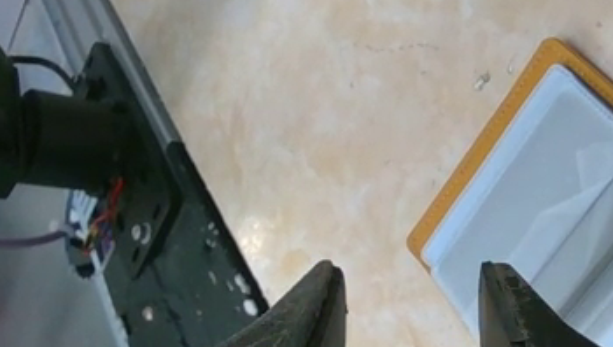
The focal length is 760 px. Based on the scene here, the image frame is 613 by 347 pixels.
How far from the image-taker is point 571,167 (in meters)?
0.242

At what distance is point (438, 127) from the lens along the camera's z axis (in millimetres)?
312

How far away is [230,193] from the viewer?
444mm

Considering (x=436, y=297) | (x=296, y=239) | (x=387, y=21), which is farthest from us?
(x=296, y=239)

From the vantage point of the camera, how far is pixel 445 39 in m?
0.316

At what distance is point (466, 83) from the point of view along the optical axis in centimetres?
30.2

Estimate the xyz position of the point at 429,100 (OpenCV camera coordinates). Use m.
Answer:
(0.053, -0.031, 0.318)

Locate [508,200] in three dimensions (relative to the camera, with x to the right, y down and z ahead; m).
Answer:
(0.072, 0.010, 0.262)

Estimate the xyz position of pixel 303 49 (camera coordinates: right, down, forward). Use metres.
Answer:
(0.000, -0.064, 0.400)

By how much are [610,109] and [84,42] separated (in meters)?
0.511

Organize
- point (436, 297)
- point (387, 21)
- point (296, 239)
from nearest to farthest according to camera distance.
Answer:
point (436, 297) → point (387, 21) → point (296, 239)

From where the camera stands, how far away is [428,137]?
0.317m

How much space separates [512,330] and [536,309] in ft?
0.034

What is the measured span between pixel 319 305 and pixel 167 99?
1.384 ft

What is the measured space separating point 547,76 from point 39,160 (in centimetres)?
34.6

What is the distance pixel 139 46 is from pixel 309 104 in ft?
0.740

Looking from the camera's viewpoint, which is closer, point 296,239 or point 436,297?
point 436,297

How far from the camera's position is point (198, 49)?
498 millimetres

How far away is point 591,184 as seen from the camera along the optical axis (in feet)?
0.771

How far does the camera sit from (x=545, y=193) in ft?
0.817

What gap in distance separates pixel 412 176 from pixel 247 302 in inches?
5.35
